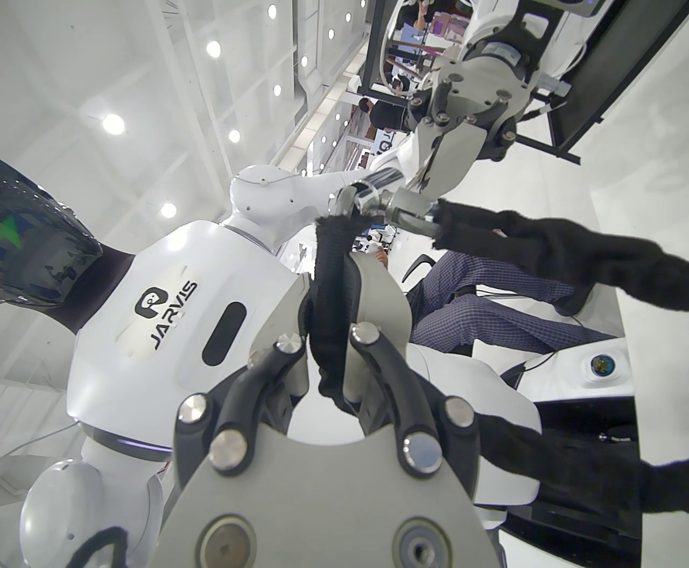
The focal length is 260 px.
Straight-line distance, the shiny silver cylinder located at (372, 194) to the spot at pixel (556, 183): 1.95 meters.
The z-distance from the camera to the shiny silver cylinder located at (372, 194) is 0.11 meters.
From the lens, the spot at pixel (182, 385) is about 0.24 meters away.
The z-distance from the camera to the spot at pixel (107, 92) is 2.87 meters.
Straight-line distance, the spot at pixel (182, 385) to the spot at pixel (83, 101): 4.18 meters.
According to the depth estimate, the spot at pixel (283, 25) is 4.88 meters from the camera.
